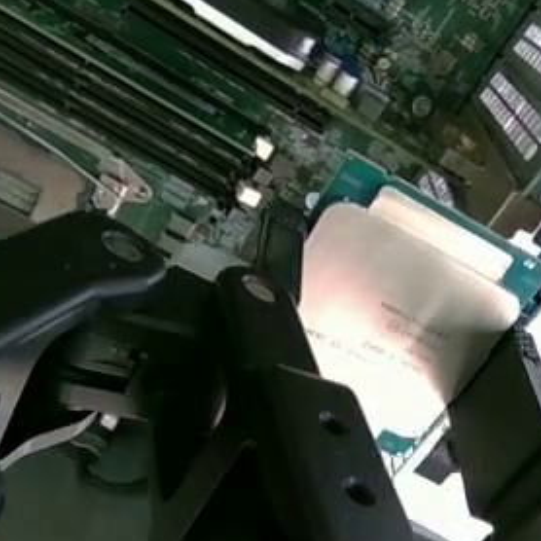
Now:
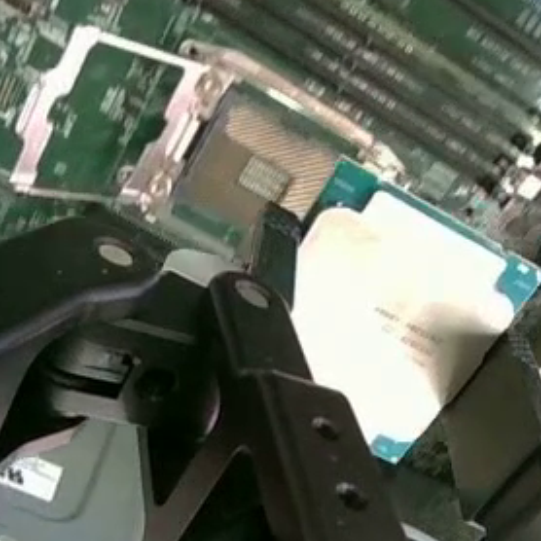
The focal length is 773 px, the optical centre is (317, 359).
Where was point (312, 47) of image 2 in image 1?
[36, 68]
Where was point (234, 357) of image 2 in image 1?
on the gripper
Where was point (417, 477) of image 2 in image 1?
hidden
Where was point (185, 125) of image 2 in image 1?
out of view
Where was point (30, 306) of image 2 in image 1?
on the gripper
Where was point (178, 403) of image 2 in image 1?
on the gripper
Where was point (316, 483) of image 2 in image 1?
on the gripper
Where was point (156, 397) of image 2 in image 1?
on the gripper
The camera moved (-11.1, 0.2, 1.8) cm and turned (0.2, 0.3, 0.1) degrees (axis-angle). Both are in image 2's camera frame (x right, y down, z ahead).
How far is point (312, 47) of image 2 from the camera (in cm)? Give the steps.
In image 1: (36, 68)
Lens distortion: small
Without the rotation = (36, 68) rotated by (-0.2, -0.3, -0.1) degrees = (31, 71)
Shift in x = 31 − 312 = -281 px
Pixels from centre = 31 − 317 = -286 px
Depth = (focal length × move right − pixels from centre × move ahead) ÷ shift = (773 × (-11.1) − (-286) × 1.8) ÷ (-281) = (-8580.3 − (-514.8)) ÷ (-281) = -8065.5 ÷ (-281) = 28.7 cm
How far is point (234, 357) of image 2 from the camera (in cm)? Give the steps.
In image 1: it moves with the camera, so can't triangulate
Depth ≈ 9.8 cm
